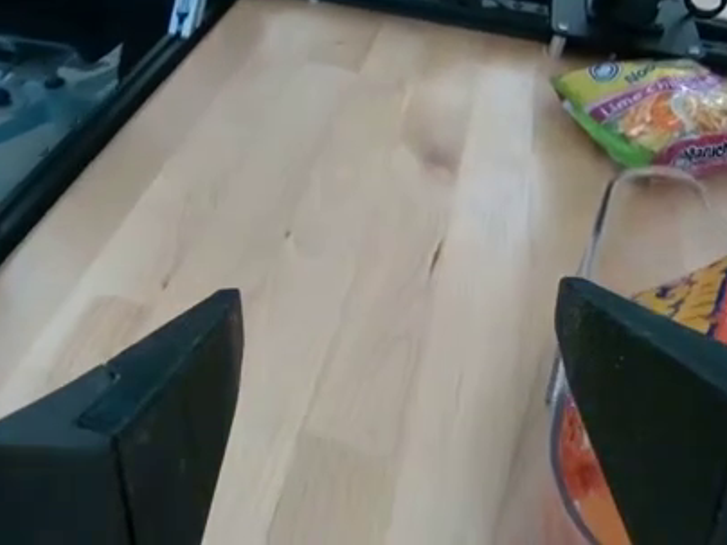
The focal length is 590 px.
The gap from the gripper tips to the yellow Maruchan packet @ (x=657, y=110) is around 35.5 cm.
